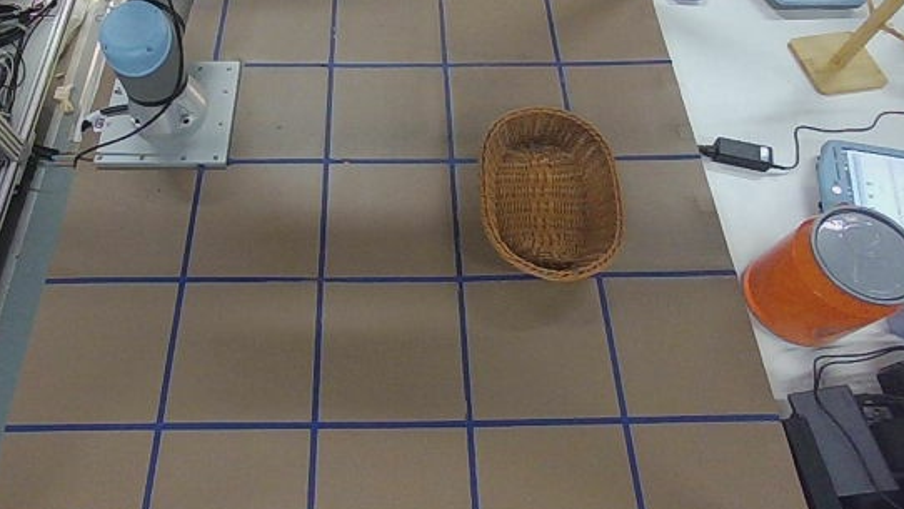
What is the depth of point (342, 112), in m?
1.24
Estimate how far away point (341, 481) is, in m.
0.91
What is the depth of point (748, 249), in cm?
116.9
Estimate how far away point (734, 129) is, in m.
1.31
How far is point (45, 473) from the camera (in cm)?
91.5
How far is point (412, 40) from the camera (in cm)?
134.0
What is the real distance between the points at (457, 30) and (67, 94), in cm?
163.1
